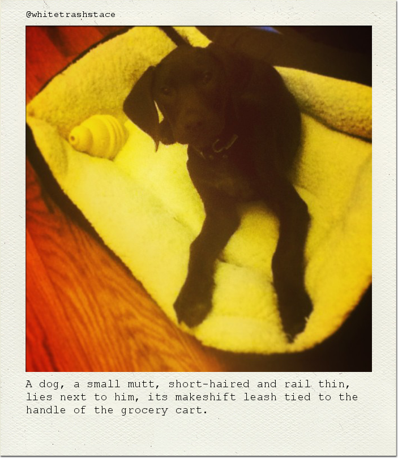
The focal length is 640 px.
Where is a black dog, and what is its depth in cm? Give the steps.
Pixel: (230, 162)
Opposite edges: (198, 48), (291, 338)
Apparent size = √((291 - 198)² + (338 - 48)²) = 305 px
True size ≈ 45.0 cm
Depth = focal length × true size / apparent size = 640 × 45.0 / 305 = 94.4 cm
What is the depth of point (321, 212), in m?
0.973
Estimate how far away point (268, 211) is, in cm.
97.3
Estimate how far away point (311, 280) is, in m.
0.930
